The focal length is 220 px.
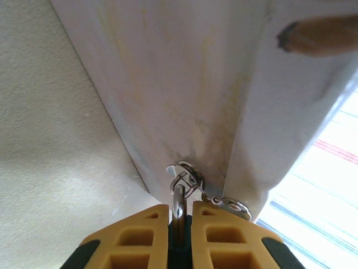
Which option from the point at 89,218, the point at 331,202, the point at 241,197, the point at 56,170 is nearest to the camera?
the point at 241,197

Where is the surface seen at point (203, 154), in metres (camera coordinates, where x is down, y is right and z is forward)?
(0.008, 0.010, 0.083)

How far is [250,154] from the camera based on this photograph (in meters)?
0.066

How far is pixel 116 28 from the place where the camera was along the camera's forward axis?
65 mm

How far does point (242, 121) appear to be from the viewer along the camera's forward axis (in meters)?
0.060

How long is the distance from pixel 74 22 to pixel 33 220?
0.312ft

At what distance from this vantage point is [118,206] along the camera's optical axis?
16.9 cm

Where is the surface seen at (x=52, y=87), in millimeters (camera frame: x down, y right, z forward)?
(-18, -48, 85)

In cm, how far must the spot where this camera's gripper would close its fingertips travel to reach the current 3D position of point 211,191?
1.7

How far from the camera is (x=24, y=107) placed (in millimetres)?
80

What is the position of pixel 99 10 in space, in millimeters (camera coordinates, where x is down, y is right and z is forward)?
(-36, -23, 63)

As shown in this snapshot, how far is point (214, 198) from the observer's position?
0.095 metres

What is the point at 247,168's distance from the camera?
7.1cm

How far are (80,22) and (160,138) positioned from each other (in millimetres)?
54

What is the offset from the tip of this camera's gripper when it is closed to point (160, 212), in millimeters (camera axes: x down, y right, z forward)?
(-4, -7, -12)

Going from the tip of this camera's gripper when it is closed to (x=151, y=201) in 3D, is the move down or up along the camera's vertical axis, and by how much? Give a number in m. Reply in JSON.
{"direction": "down", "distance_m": 0.033}

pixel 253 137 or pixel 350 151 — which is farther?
pixel 350 151

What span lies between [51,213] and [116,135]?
2.12 inches

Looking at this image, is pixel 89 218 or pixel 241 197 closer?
pixel 241 197

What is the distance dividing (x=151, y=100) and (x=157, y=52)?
23 millimetres

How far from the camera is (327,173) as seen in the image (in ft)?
2.057

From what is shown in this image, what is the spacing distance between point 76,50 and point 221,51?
0.204 ft

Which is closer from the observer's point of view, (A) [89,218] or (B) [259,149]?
(B) [259,149]

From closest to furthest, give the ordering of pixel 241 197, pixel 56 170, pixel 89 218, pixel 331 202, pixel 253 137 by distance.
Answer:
pixel 253 137, pixel 241 197, pixel 56 170, pixel 89 218, pixel 331 202

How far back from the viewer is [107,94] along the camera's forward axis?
10.0cm

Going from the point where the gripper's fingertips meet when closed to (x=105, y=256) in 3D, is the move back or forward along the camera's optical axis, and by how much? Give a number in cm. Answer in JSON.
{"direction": "back", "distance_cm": 3.6}

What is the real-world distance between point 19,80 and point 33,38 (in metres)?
0.015
